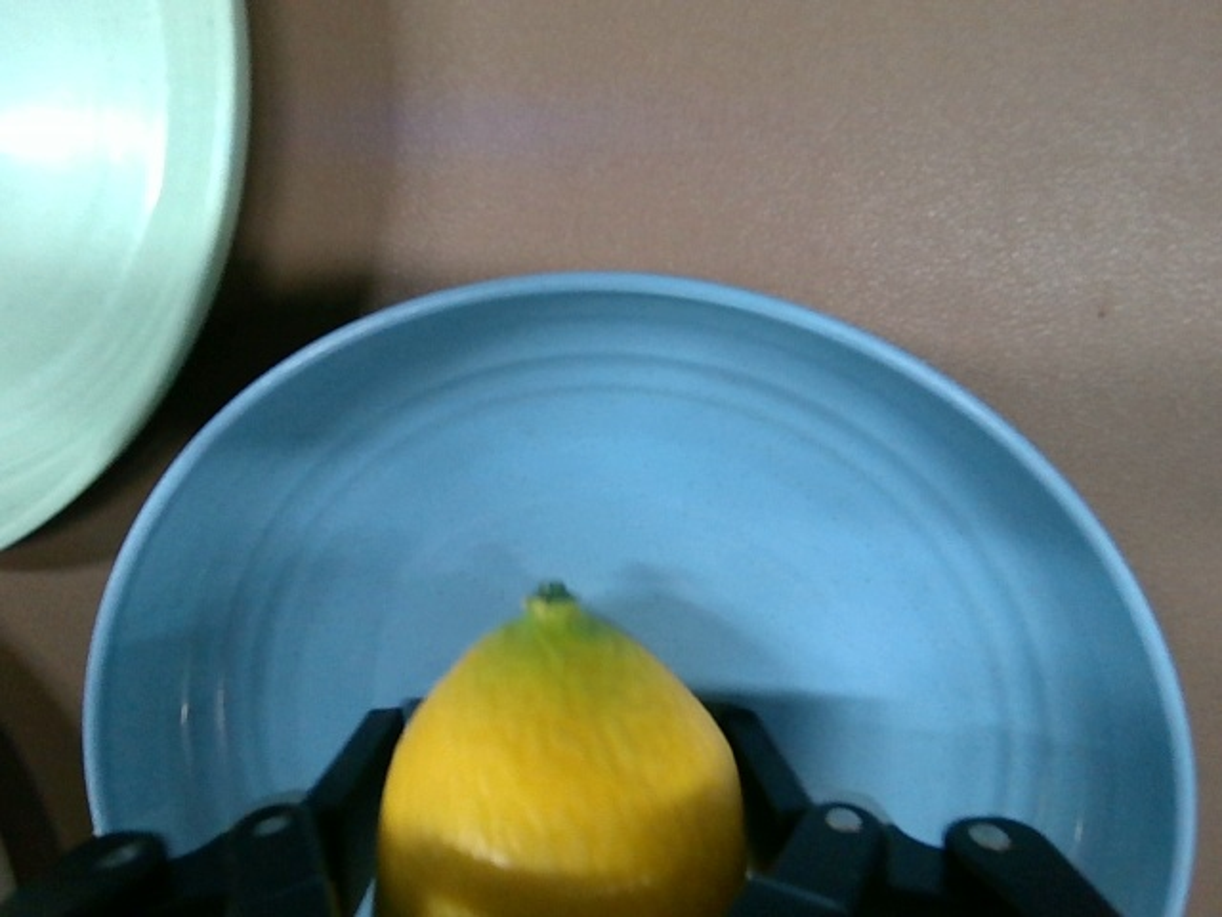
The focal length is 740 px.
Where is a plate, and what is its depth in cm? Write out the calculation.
Location: (812, 524)
Edge pixels: (127, 542), (1150, 613)
Size in the image = √((1150 − 127)² + (613 − 542)²) = 1025 px
Actual size ≈ 17.4 cm
Distance from the camera = focal length × actual size ÷ size in the image = 740 × 17.4 ÷ 1025 = 12.6 cm
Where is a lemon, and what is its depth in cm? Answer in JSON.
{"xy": [562, 782], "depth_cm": 10.0}
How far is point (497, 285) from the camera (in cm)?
12.4
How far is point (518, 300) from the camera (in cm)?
12.5
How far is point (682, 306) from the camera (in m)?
0.125
